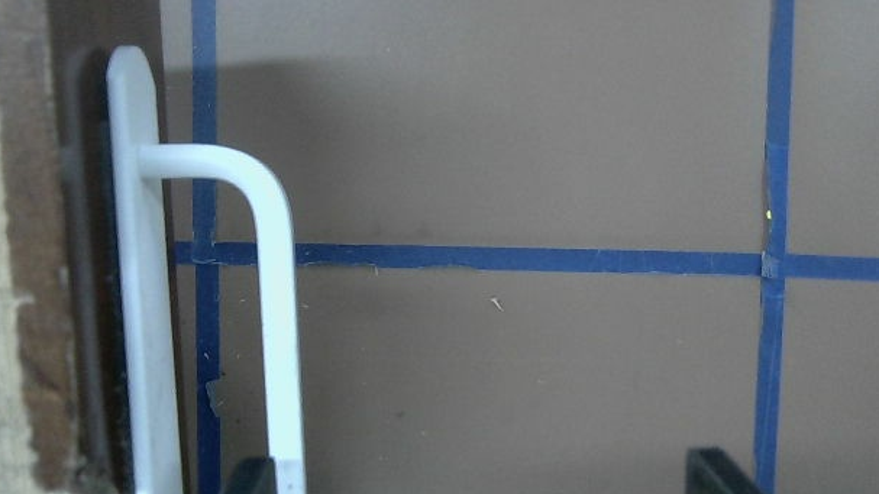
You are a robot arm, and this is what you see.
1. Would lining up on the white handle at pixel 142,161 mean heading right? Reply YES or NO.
NO
